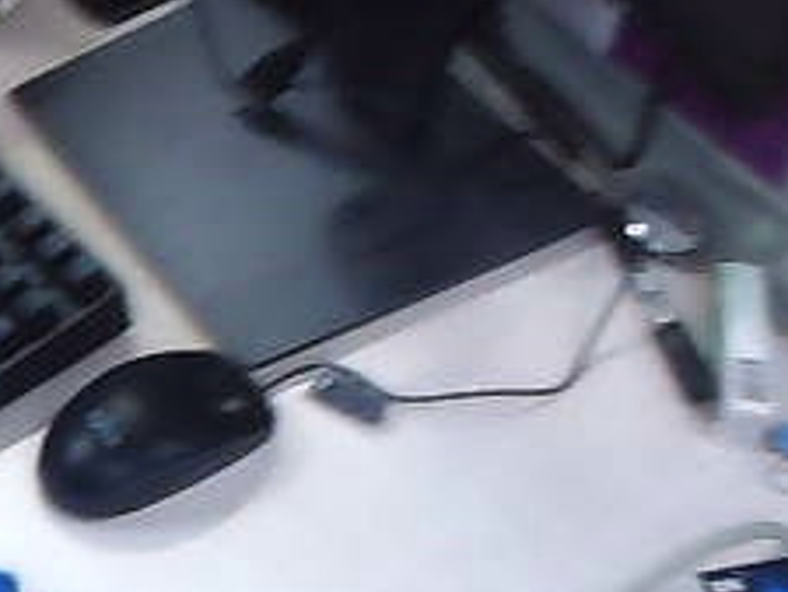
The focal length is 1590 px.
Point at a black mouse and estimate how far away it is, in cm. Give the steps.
Pixel: (159, 422)
Edges: (40, 482), (250, 377)
Apparent size = sqrt((250 - 40)^2 + (482 - 377)^2) = 235 px
Actual size ≈ 10.7 cm
Distance from the camera = focal length * actual size / apparent size = 1590 * 10.7 / 235 = 72.4 cm
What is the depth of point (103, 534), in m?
0.69
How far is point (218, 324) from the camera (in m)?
0.75
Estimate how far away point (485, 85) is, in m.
0.85
